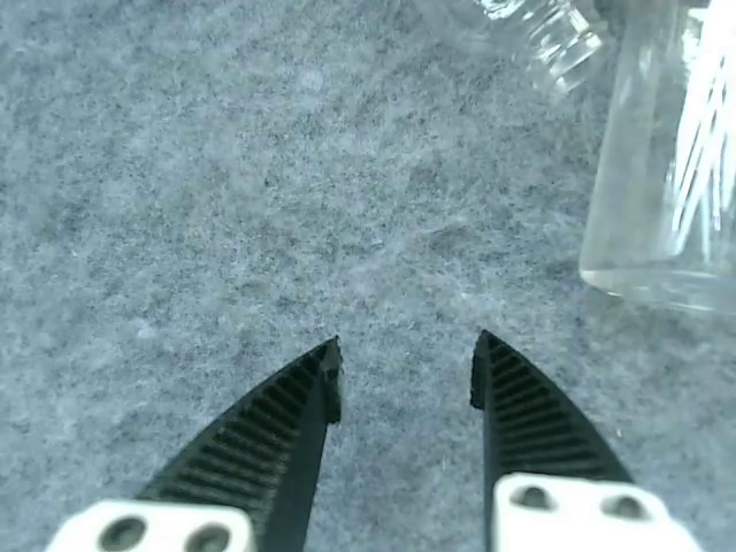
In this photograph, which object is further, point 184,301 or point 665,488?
point 184,301

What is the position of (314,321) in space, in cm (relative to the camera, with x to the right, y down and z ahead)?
(-1.5, 1.2, 14.1)

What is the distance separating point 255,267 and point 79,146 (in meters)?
0.07

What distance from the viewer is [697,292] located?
0.13 metres

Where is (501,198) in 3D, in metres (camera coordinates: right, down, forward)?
(0.035, -0.020, 0.136)

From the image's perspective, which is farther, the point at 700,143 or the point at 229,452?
the point at 700,143

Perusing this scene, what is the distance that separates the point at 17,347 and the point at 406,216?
0.399 ft

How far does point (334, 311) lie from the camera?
0.460 feet

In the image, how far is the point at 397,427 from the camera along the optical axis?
5.31 inches

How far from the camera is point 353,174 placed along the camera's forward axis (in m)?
0.14

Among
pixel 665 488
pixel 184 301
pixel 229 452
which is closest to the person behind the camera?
pixel 229 452

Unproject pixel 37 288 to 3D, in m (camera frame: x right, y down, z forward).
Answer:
(-0.099, 0.004, 0.156)

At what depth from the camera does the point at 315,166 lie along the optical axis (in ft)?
0.47

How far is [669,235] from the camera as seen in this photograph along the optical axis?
128mm

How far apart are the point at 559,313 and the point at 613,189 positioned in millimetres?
34

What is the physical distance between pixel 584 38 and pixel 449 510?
12.6 centimetres

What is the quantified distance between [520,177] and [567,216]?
0.02 meters

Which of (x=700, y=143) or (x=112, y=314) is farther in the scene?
(x=112, y=314)

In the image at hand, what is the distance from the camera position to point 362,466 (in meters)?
0.14

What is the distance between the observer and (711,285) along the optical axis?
0.12m

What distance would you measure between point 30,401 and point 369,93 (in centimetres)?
13.3

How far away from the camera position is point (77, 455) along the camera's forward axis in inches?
5.84

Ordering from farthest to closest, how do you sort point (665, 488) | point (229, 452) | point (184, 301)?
point (184, 301)
point (665, 488)
point (229, 452)
